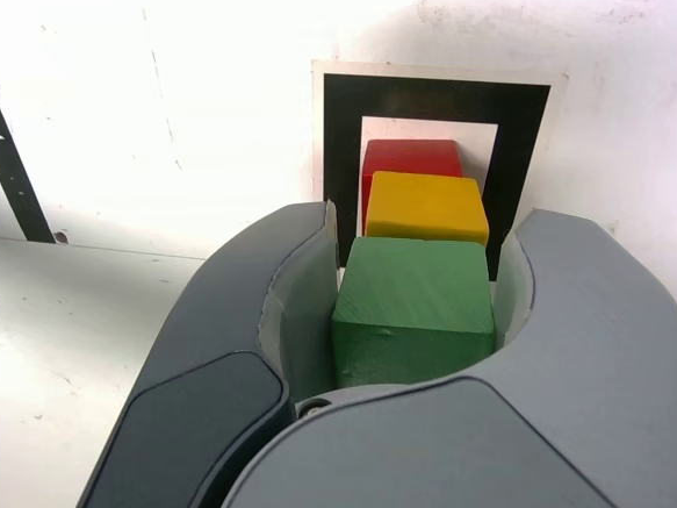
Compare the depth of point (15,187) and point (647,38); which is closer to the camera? point (647,38)
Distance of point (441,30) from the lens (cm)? 18.5 cm
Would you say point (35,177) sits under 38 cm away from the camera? yep
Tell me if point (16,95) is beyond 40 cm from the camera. nope
